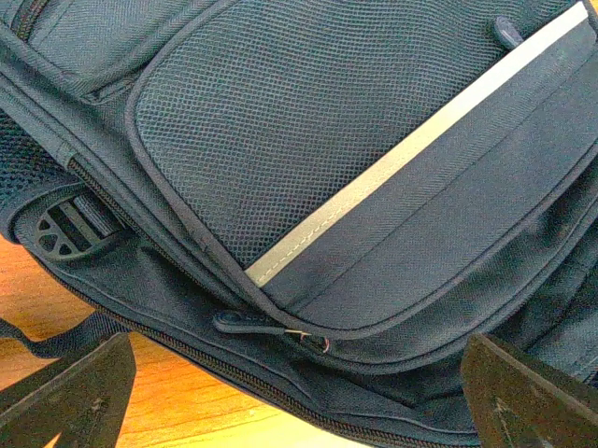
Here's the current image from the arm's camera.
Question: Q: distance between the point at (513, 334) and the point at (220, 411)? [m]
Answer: About 0.150 meters

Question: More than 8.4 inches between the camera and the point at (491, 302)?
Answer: No

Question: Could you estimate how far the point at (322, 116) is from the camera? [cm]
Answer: About 16.0 centimeters

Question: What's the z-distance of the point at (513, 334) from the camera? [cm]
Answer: About 16.9 centimeters

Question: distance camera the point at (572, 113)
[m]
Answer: About 0.175 meters

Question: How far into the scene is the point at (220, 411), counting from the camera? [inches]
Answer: About 7.5 inches

